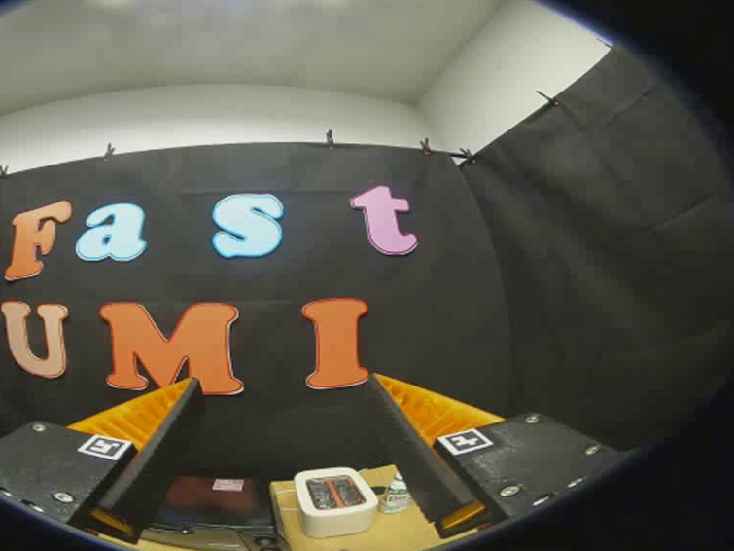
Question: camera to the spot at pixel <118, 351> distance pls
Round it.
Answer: Approximately 64 cm

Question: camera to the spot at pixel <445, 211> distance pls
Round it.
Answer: Approximately 118 cm

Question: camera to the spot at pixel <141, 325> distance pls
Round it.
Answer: Approximately 69 cm

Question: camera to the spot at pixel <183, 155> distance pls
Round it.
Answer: Approximately 89 cm

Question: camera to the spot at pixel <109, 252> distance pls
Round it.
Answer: Approximately 71 cm

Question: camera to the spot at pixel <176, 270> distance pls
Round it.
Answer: Approximately 77 cm

